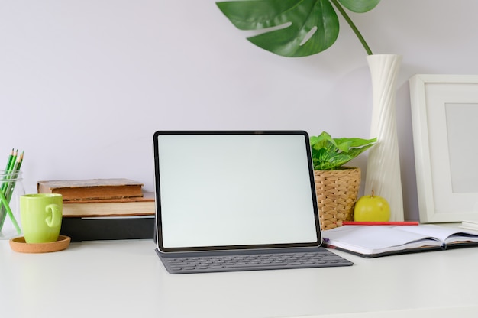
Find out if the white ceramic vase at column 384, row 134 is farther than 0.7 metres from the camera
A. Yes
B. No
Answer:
A. Yes
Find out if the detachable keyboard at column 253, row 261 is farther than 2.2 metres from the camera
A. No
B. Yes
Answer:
A. No
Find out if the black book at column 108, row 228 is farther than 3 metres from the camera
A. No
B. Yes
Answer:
A. No
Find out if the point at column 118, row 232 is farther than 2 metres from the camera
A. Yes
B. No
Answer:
B. No
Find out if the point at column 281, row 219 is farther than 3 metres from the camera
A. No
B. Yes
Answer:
A. No
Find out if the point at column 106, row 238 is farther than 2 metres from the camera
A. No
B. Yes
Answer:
A. No
